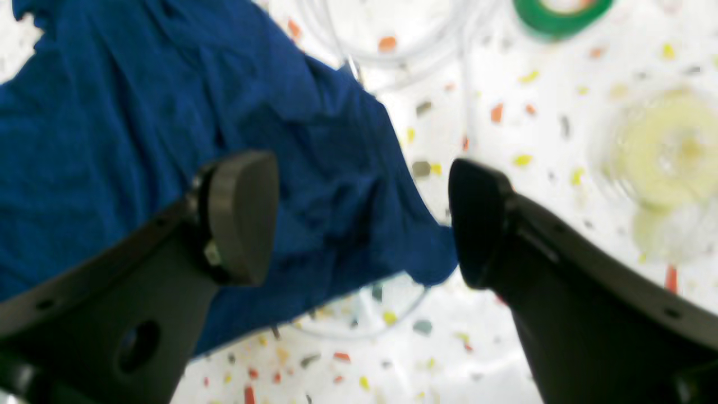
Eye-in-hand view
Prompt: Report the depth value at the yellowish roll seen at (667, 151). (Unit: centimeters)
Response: 17.5cm

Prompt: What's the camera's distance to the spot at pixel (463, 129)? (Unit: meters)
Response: 0.191m

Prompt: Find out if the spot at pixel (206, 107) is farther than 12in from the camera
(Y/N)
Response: N

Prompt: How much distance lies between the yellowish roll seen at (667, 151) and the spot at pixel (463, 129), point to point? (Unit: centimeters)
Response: 11.6cm

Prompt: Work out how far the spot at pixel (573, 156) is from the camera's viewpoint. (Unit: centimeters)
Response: 18.4cm

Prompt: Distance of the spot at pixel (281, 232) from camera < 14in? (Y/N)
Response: Y

